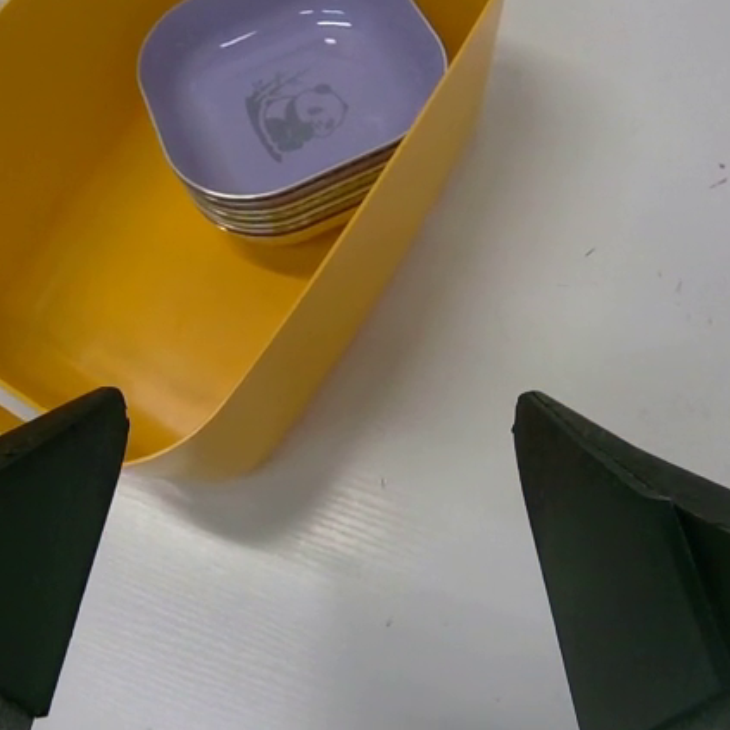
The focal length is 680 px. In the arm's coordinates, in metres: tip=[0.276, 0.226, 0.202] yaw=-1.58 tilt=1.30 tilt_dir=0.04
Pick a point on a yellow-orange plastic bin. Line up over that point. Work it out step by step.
Yellow-orange plastic bin: at (19, 239)
Going straight down, the gripper lands at: (401, 521)
Gap right in the image ≈ -0.200 m
Gap up in the image ≈ 0.148 m
Image right, in the arm's axes = (cos(yaw), sin(yaw)) = (cos(-1.58), sin(-1.58)) = (-0.009, -1.000)
Image up, in the arm's axes = (-sin(yaw), cos(yaw)) = (1.000, -0.009)
Move = gap right × image right + gap up × image up = -0.200 × (-0.009, -1.000) + 0.148 × (1.000, -0.009) = (0.150, 0.199) m
Target = tip + move = (0.276, 0.226) + (0.150, 0.199) = (0.426, 0.425) m
Length of the move = √(0.150² + 0.199²) = 0.249 m
Lined up before moving (within 0.02 m)? 0.249 ≥ 0.02, so no
